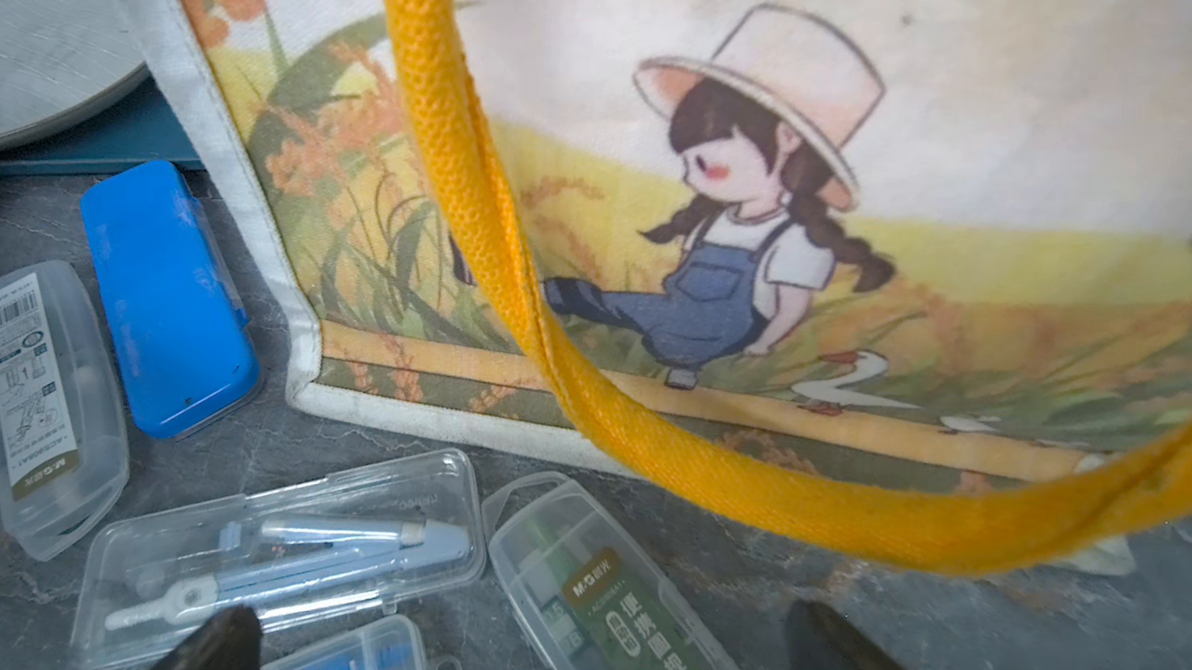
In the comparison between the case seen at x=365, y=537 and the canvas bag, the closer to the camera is the canvas bag.
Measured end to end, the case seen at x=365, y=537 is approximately 149 mm.
